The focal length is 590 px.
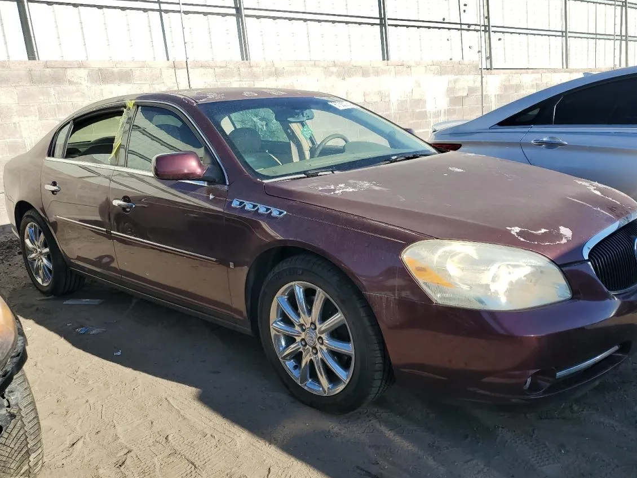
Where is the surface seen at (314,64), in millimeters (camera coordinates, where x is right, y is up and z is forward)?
(-61, 2967, 10032)

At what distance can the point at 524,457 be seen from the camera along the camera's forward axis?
2413 millimetres

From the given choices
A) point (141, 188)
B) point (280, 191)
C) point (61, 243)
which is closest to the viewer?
point (280, 191)

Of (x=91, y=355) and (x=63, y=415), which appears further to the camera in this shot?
(x=91, y=355)

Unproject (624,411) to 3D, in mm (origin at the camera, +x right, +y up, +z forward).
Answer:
(1399, -789, 2667)

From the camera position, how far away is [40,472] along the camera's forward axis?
257 cm

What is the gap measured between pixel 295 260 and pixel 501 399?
1082 millimetres

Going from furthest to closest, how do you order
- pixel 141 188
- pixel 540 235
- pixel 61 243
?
1. pixel 61 243
2. pixel 141 188
3. pixel 540 235

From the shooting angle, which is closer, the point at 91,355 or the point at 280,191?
the point at 280,191

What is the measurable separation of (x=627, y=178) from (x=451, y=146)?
1436mm

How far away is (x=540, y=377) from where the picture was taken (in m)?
2.26

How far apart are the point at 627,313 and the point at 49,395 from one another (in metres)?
2.94

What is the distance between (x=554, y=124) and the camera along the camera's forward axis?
178 inches

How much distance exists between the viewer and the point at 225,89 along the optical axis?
395cm

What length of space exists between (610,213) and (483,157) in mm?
1098

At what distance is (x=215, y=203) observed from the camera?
3.14 meters

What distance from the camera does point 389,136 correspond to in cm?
392

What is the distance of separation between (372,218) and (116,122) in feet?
7.74

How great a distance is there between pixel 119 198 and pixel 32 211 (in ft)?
4.94

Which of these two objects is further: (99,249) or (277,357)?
(99,249)

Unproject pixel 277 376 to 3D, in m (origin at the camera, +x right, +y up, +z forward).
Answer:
(-0.22, -0.73, 3.17)

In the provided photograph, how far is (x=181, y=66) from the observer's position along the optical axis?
8.50 meters

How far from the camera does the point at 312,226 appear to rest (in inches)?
106
